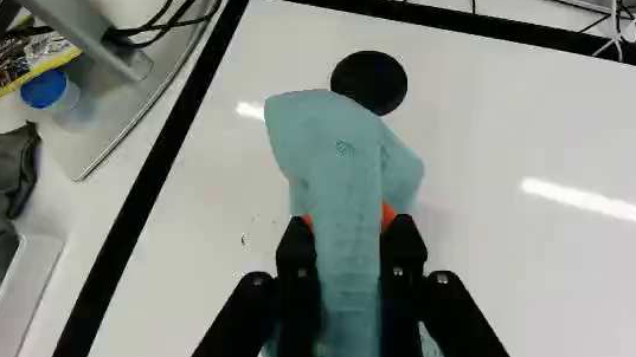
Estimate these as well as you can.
1. Would cropping away the left half of the photo leave the blue-capped container at [50, 93] in it?
no
2. If the camera panned left, would the blue-capped container at [50, 93]'s distance from the centre of the view grow?
no
